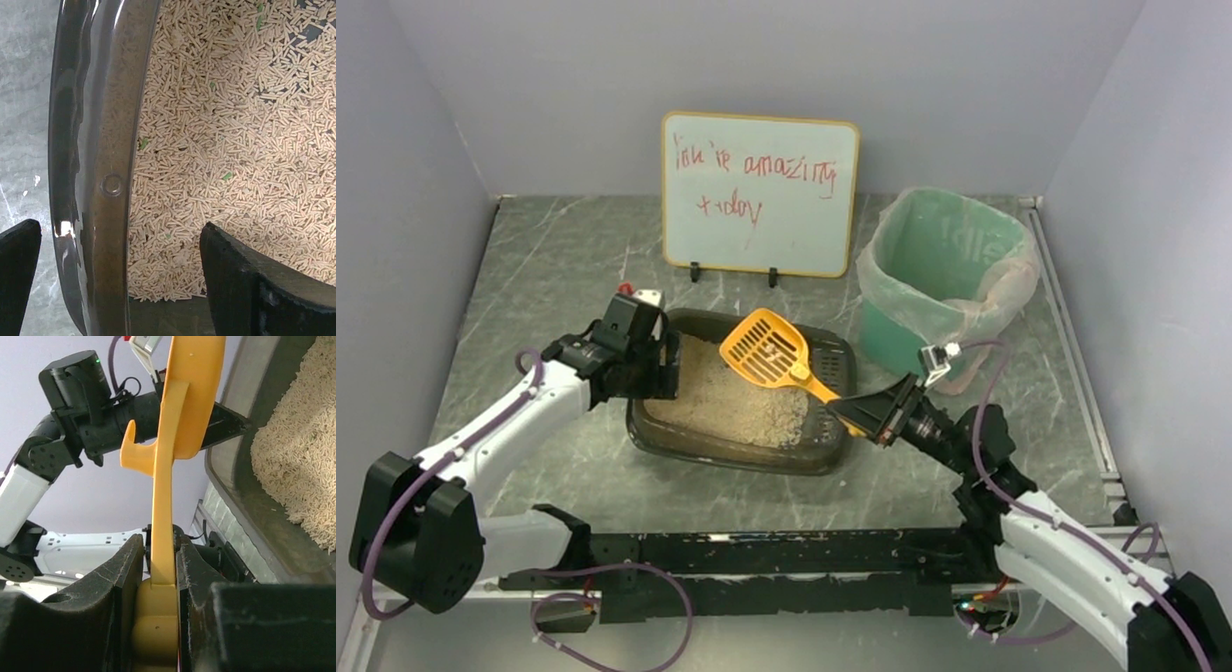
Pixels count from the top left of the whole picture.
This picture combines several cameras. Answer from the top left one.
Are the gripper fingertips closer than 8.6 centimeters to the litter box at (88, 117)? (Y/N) Y
